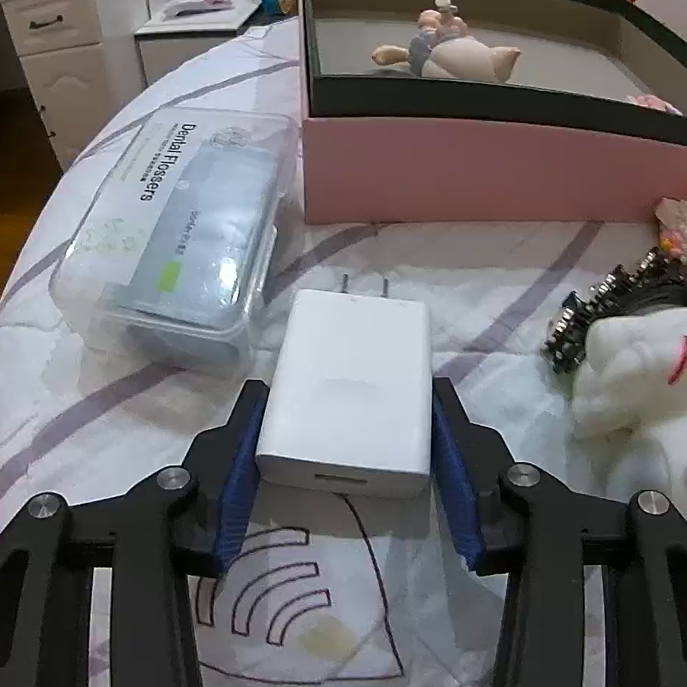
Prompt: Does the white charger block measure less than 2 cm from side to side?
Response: No.

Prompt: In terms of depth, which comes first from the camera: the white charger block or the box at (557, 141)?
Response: The white charger block.

